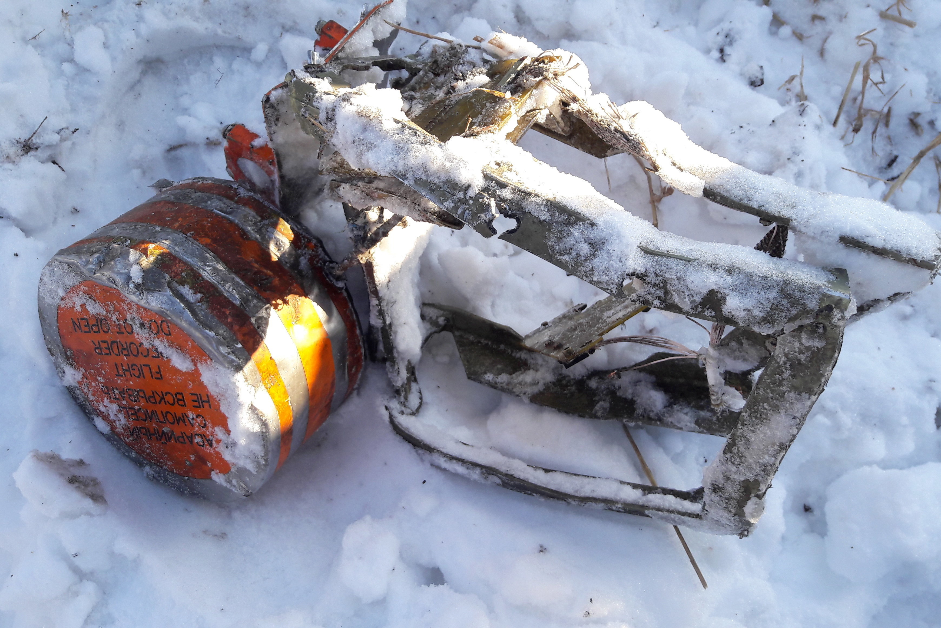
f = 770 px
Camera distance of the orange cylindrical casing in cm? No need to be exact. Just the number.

54

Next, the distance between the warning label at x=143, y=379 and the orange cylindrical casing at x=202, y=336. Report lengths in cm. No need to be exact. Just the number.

8

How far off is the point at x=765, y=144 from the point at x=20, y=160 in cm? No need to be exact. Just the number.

76

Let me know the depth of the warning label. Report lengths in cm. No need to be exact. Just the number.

58

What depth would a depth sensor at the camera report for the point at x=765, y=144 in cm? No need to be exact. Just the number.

82

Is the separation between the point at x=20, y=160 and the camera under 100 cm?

Yes.

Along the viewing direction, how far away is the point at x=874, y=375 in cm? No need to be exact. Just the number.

75

